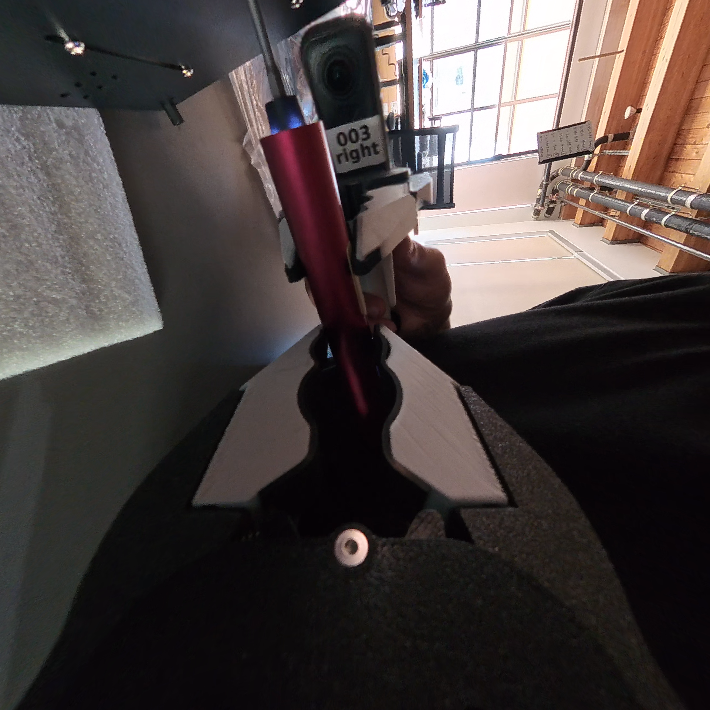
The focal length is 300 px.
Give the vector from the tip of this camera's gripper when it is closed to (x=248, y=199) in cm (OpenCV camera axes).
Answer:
(-9.0, -11.6, 9.9)

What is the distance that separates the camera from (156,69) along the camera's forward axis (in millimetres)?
125

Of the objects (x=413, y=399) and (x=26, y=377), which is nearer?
(x=413, y=399)

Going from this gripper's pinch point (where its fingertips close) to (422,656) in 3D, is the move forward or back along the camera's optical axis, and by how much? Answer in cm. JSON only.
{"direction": "back", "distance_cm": 11.2}

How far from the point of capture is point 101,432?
14.1 cm

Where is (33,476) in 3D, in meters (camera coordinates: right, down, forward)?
(-0.126, 0.048, 0.117)

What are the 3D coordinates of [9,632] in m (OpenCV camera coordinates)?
(-0.127, 0.102, 0.110)

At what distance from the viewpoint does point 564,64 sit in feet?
13.71

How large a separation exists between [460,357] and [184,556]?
24.0 cm

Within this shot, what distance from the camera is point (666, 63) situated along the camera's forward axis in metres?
2.90

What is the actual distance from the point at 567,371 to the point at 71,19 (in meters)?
0.30

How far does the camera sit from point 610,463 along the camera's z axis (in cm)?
17.6

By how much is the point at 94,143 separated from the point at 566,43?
6.49 m

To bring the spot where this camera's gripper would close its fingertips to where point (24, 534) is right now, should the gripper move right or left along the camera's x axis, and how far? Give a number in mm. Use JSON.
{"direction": "left", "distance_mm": 126}

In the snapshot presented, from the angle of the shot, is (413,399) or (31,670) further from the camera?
(31,670)

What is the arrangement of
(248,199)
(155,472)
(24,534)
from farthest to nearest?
1. (248,199)
2. (24,534)
3. (155,472)

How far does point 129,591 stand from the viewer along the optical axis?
0.162ft

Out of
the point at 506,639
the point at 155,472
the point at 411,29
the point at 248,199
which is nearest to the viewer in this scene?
the point at 506,639

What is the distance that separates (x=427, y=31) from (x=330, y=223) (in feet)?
20.83

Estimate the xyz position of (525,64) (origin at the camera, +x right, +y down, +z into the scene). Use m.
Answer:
(2.460, -4.196, 4.304)

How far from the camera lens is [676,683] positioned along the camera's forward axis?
12.6 cm

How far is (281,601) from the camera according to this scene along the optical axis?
4.5 centimetres

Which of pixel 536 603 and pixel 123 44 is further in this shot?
pixel 123 44

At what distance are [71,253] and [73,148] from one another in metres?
0.04

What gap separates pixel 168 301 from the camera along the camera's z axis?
0.581 ft

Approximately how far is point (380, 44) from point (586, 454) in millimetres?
2682

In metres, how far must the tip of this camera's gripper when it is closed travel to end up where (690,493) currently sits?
0.20
